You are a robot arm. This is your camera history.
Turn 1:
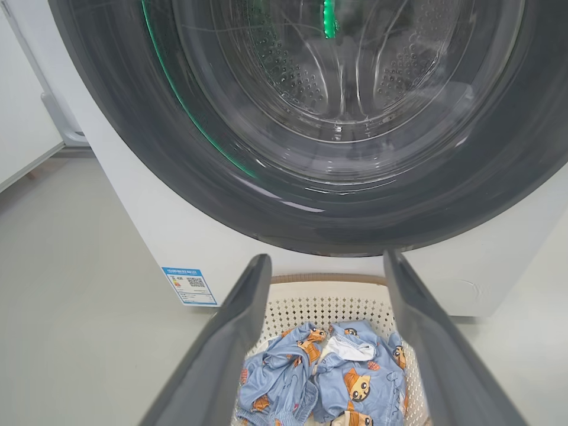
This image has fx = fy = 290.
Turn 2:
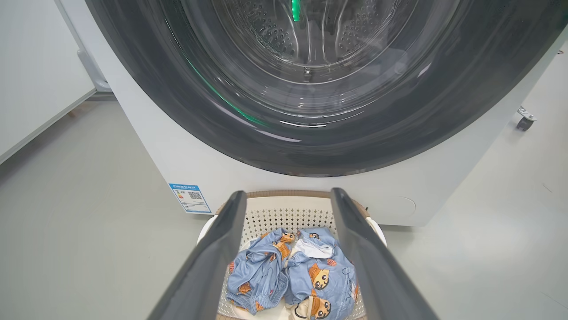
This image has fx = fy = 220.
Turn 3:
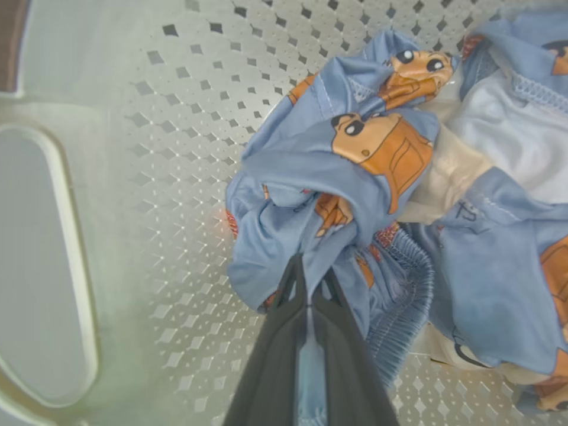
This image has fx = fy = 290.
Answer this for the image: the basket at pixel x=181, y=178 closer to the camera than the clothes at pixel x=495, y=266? no
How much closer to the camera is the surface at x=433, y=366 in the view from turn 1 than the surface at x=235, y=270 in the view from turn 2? 0.346 metres
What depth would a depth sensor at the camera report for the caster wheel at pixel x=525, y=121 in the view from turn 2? 0.794 metres
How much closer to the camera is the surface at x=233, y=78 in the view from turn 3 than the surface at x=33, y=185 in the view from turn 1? 0.827 metres
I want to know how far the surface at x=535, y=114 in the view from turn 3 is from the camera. 0.107 metres
